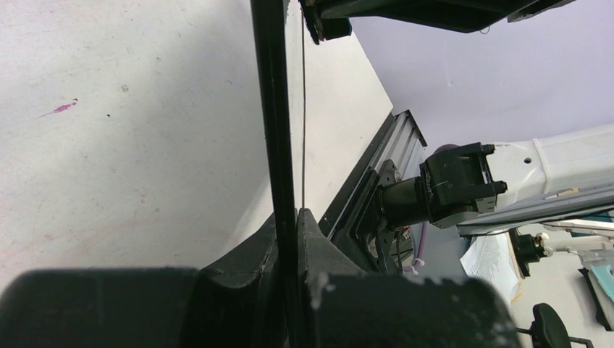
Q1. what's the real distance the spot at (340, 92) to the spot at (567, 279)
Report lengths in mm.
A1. ~1960 mm

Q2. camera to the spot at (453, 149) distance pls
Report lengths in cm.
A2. ~36.5 cm

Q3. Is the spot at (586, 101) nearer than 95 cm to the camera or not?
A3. yep

